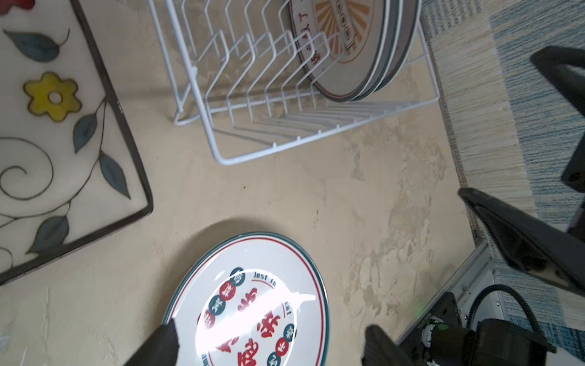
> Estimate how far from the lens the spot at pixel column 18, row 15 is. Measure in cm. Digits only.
19
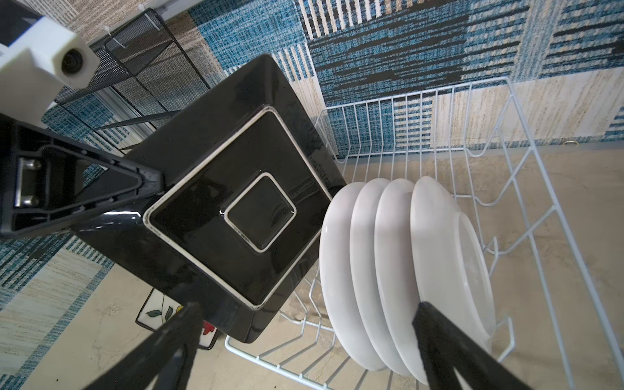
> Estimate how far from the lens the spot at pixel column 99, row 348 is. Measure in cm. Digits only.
47
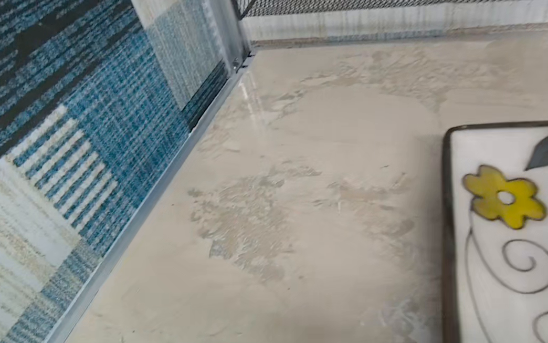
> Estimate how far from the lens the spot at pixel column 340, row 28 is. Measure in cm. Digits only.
50
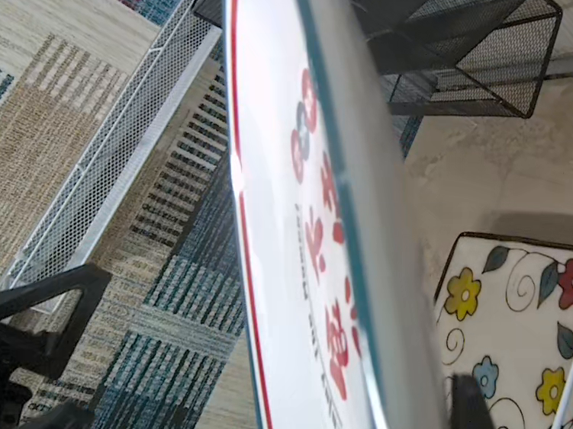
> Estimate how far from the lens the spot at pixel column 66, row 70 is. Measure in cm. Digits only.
76
